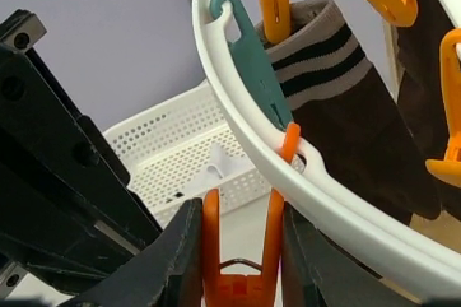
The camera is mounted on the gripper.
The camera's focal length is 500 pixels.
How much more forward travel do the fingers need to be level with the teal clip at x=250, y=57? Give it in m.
0.056m.
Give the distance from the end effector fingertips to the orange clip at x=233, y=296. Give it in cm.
2.4cm.
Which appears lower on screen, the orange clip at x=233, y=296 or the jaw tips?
The orange clip at x=233, y=296.
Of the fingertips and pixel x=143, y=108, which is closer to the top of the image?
Pixel x=143, y=108.
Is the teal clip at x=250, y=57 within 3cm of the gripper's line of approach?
Yes.
